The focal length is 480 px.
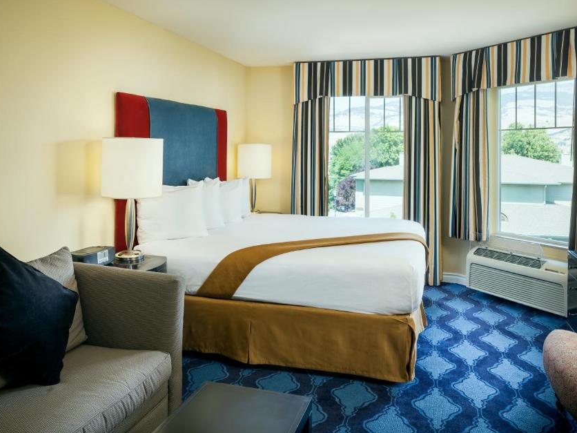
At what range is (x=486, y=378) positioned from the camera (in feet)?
9.58

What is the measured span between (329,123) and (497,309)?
267 centimetres

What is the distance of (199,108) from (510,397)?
136 inches

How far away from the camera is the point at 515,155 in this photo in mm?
4757

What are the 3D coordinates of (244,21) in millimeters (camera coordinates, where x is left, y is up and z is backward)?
(353, 1572, -3880)

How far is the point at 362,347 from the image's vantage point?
285 centimetres

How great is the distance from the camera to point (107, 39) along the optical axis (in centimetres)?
344

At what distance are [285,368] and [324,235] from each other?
3.63 ft

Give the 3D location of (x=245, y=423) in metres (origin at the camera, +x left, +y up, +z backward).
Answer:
(0.15, -0.73, -1.69)

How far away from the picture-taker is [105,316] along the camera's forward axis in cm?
225

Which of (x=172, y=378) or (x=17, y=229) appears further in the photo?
(x=17, y=229)

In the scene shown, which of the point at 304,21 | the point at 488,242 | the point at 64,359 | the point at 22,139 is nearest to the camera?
the point at 64,359

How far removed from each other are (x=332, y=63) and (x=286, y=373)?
12.0ft

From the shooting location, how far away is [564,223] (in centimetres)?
442

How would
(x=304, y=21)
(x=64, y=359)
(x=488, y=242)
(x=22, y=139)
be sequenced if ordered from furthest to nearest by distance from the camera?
(x=488, y=242), (x=304, y=21), (x=22, y=139), (x=64, y=359)

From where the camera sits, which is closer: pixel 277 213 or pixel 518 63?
pixel 518 63

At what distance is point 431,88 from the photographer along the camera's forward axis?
5114 millimetres

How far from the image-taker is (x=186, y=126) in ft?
14.1

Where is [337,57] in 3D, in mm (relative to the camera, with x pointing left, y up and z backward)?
(-537, 1725, -5231)

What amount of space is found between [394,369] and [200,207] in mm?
1880

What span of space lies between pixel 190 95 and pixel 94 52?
1291mm

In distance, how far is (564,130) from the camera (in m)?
4.36

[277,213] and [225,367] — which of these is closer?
[225,367]
